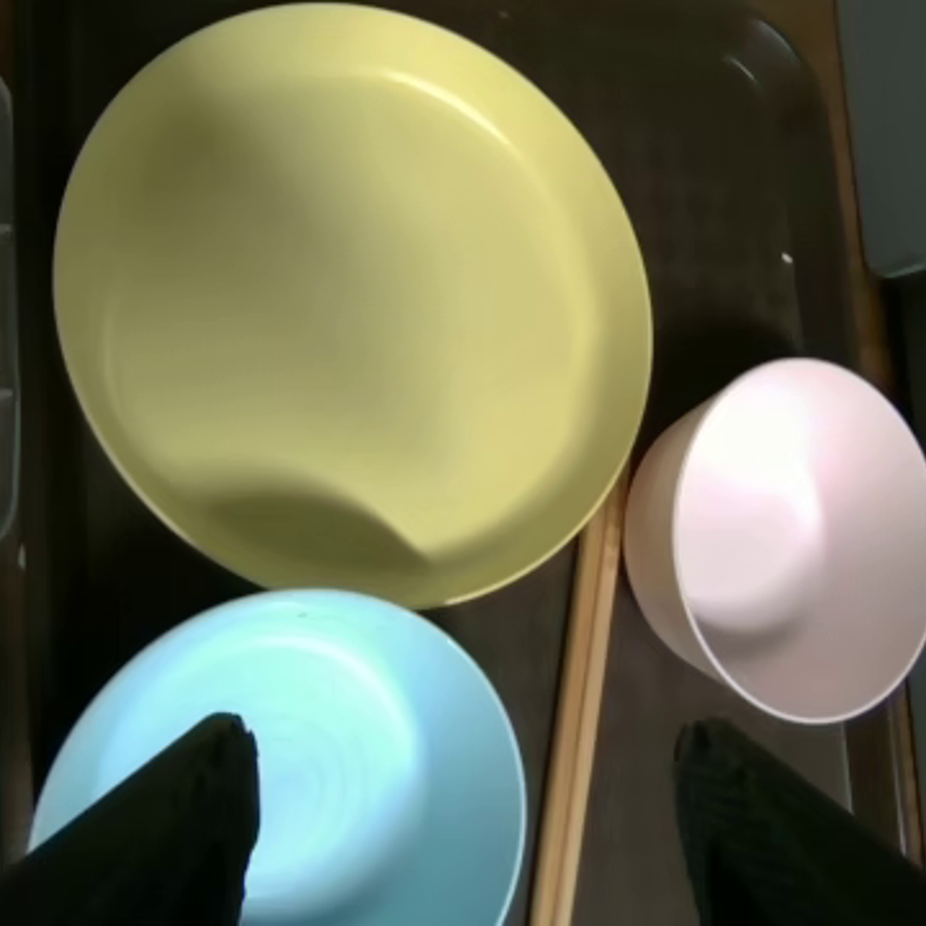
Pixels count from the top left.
According to the wrist camera, the blue bowl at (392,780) sits relative to the claw's center line at 129 mm down.
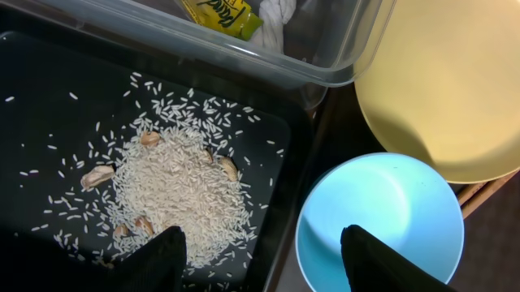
According to the wrist camera, the shallow black tray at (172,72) sits relative to the claw's center line at 33 mm up.
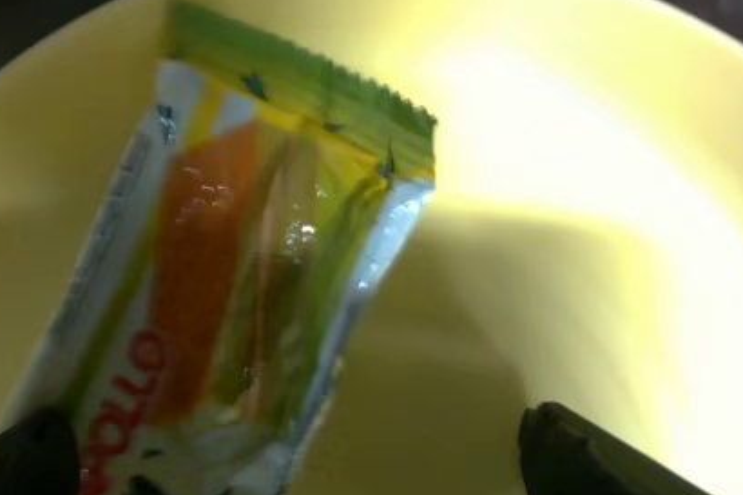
According to the wrist camera, the yellow plate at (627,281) sits relative to the claw's center line at 19 mm up.
